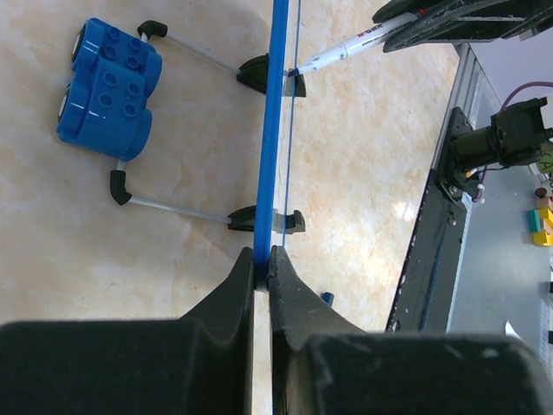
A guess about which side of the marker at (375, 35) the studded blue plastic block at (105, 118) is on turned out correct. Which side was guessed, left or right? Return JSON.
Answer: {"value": "left"}
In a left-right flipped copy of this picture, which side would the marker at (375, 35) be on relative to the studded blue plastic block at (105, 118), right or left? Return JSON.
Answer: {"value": "left"}
